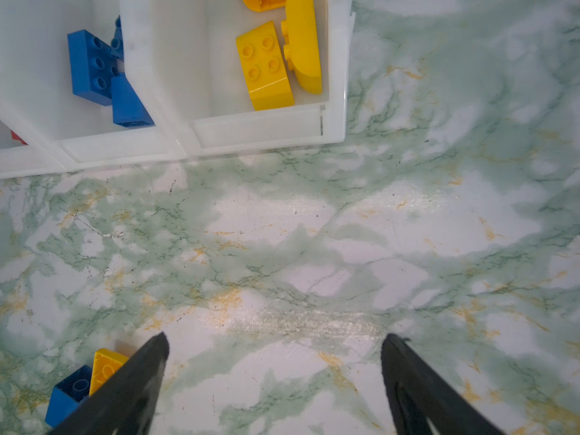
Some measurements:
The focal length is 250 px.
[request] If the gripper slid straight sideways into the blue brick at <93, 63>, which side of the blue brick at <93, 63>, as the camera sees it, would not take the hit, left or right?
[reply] left
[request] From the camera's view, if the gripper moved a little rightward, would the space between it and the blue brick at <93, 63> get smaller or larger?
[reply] larger
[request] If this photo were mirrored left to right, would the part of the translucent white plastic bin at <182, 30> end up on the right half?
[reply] yes
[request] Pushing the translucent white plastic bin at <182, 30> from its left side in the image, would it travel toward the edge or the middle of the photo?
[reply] the middle
